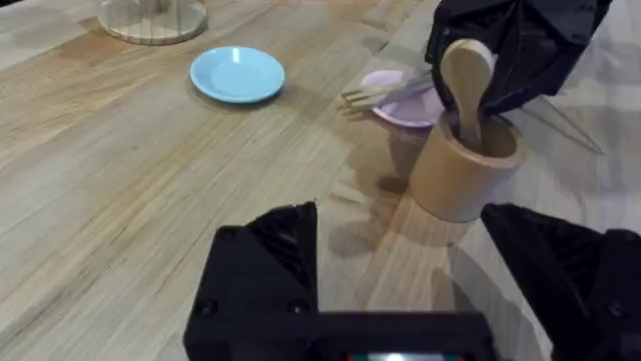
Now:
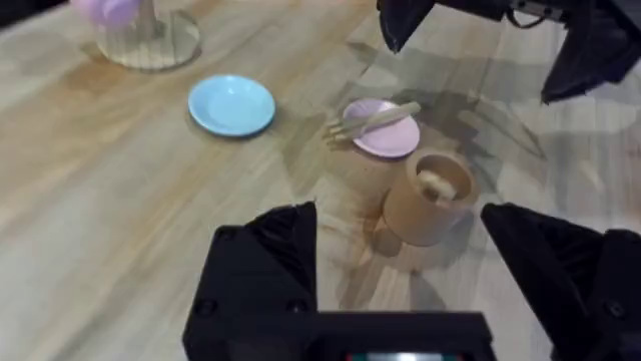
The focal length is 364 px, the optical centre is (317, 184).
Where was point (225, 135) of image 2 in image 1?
[229, 102]
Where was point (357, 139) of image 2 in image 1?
[376, 109]
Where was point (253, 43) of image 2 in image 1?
[263, 20]
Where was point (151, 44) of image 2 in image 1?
[154, 18]
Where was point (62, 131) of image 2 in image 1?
[50, 98]
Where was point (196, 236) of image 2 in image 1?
[190, 205]
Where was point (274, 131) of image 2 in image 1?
[284, 102]
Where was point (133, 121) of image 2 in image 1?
[129, 89]
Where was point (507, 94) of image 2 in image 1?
hidden
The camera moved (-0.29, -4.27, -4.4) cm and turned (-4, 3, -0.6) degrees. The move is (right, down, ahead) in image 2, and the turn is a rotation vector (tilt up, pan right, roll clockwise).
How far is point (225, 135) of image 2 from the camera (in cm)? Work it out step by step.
Same point in image 1: (229, 102)
Lens distortion: small
With the camera's turn undone = (229, 102) rotated by (4, -3, 0.6) degrees = (208, 72)
Parallax in y = 72 − 135 = -63 px
Pixels from centre = 72 − 184 = -112 px
Depth = (focal length × move down − pixels from centre × move ahead) / parallax = (364 × (-4.27) − (-112) × (-4.4)) / (-63) = (-1554.28 − 492.8) / (-63) = -2047.08 / (-63) = 32.5 cm
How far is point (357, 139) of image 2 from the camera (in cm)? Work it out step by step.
Same point in image 1: (376, 109)
Lens distortion: small
With the camera's turn undone = (376, 109) rotated by (4, -3, 0.6) degrees = (358, 83)
Parallax in y = 83 − 139 = -56 px
Pixels from centre = 83 − 184 = -101 px
Depth = (focal length × move down − pixels from centre × move ahead) / parallax = (364 × (-4.27) − (-101) × (-4.4)) / (-56) = (-1554.28 − 444.4) / (-56) = -1998.68 / (-56) = 35.7 cm
